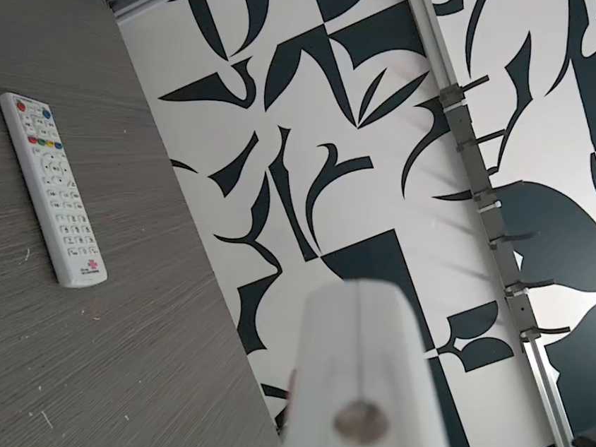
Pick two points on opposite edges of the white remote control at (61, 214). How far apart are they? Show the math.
True size ≈ 18.4 cm
Opposite edges: (22, 97), (85, 286)
Size in pixels = sqrt((85 - 22)^2 + (286 - 97)^2) = 199 px
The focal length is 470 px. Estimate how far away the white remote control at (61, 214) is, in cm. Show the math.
Depth = focal length * true size / size in pixels = 470 * 18.4 / 199 = 43.5 cm
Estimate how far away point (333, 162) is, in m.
0.786
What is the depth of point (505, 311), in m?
0.794
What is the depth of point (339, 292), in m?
0.064
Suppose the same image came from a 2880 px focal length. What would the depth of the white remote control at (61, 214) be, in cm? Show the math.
Depth = focal length * true size / size in pixels = 2880 * 18.4 / 199 = 266.3 cm
